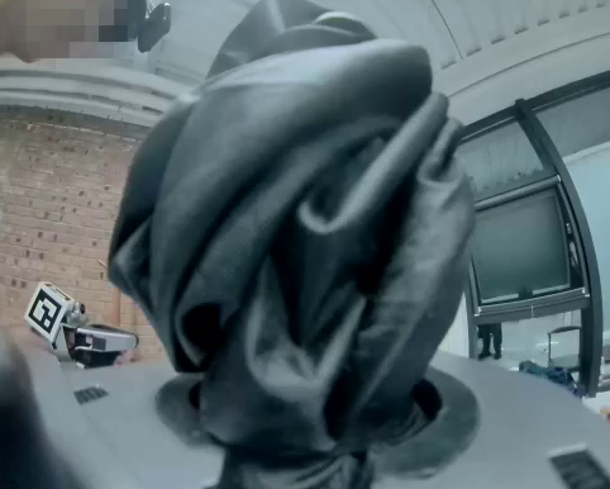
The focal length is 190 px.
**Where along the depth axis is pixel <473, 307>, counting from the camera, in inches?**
42.2 inches

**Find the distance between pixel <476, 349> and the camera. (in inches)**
39.9 inches

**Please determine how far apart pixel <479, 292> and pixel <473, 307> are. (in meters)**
0.177 meters

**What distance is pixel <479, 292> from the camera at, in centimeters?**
115.3 centimeters

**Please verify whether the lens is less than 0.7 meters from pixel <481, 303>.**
no

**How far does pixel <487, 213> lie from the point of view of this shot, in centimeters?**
111.4 centimeters

